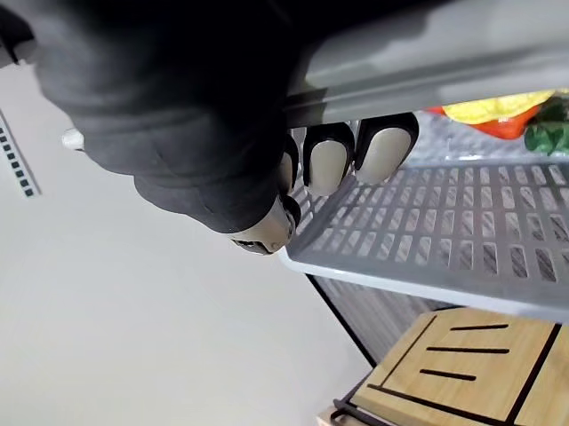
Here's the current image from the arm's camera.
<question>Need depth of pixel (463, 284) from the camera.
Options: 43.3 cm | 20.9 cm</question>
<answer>20.9 cm</answer>
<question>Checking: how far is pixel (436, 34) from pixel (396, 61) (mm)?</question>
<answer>8 mm</answer>
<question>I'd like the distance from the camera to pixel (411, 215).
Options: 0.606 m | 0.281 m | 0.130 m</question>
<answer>0.281 m</answer>
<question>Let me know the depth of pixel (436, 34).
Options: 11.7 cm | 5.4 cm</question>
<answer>5.4 cm</answer>
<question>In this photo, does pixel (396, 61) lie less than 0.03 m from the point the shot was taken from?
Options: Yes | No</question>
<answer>No</answer>
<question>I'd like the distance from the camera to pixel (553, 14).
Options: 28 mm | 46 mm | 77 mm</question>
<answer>46 mm</answer>
